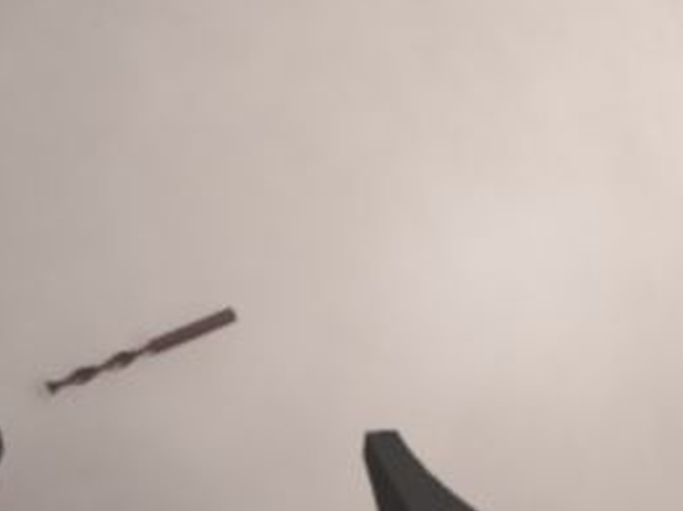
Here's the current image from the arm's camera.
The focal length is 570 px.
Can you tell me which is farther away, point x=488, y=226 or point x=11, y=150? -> point x=488, y=226
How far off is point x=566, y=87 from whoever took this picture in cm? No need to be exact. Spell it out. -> twenty-four centimetres
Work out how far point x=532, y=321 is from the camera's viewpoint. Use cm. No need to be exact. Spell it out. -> twenty-one centimetres
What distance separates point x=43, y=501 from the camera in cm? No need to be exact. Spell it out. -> fourteen centimetres
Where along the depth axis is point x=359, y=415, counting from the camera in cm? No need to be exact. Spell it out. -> eighteen centimetres
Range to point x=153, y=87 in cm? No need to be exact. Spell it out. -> nineteen centimetres
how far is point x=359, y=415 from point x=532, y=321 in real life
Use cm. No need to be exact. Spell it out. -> seven centimetres
